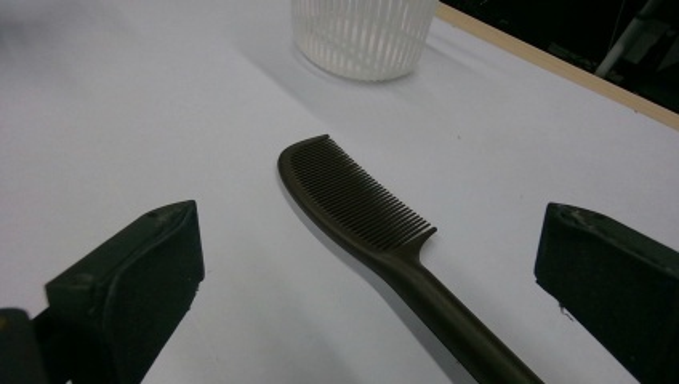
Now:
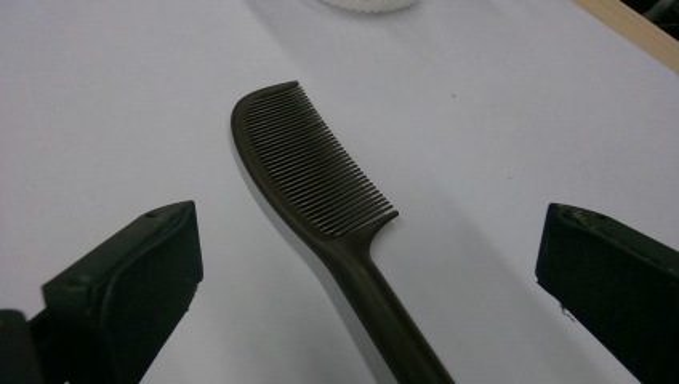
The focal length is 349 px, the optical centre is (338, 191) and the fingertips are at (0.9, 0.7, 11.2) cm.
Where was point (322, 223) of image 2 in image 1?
[374, 240]
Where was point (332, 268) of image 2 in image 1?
[389, 277]
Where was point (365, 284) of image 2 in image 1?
[423, 285]
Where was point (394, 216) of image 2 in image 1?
[434, 231]
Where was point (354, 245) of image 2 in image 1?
[405, 256]
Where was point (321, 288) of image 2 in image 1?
[378, 297]
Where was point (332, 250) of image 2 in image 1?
[387, 262]
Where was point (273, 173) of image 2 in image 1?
[323, 204]
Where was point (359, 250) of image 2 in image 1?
[411, 260]
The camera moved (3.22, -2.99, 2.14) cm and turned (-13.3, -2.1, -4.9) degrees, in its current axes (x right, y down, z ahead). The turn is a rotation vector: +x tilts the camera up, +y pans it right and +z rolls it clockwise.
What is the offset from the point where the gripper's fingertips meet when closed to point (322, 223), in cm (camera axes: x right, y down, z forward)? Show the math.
Same point in image 1: (374, 240)
Lens distortion: small
Corrected for the turn = (374, 240) rotated by (13.3, 2.1, 4.9) degrees = (386, 162)
Shift in x = 386 - 322 = 64 px
Pixels from centre = 386 - 338 = 48 px
Depth = (focal length * move right - pixels from centre * move ahead) / shift = (349 * 3.22 - 48 * 2.14) / 64 = (1123.78 - 102.72) / 64 = 1021.06 / 64 = 16.0 cm
Right of the camera = (x - centre x) * depth / focal length = (322 - 338) * 16.0 / 349 = -0.7 cm
Down from the camera = (y - centre y) * depth / focal length = (223 - 191) * 16.0 / 349 = 1.5 cm
Offset = (right, down, depth) - fingertips = (-0.7, 1.5, 16.0) - (0.9, 0.7, 11.2) = (-1.6, 0.8, 4.8) cm
Is that point where the fingertips would close? no
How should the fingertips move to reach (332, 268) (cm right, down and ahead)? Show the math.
Same point in image 1: (389, 277)
Lens distortion: small
Corrected for the turn = (389, 277) rotated by (13.3, 2.1, 4.9) degrees = (396, 199)
Shift in y = 199 - 268 = -69 px
Pixels from centre = 199 - 191 = 8 px
Depth = (focal length * move down - pixels from centre * move ahead) / shift = (349 * (-2.99) - 8 * 2.14) / (-69) = (-1043.51 - 17.12) / (-69) = -1060.63 / (-69) = 15.4 cm
Right of the camera = (x - centre x) * depth / focal length = (332 - 338) * 15.4 / 349 = -0.3 cm
Down from the camera = (y - centre y) * depth / focal length = (268 - 191) * 15.4 / 349 = 3.4 cm
Offset = (right, down, depth) - fingertips = (-0.3, 3.4, 15.4) - (0.9, 0.7, 11.2) = (-1.2, 2.7, 4.2) cm
Is that point where the fingertips would close? no
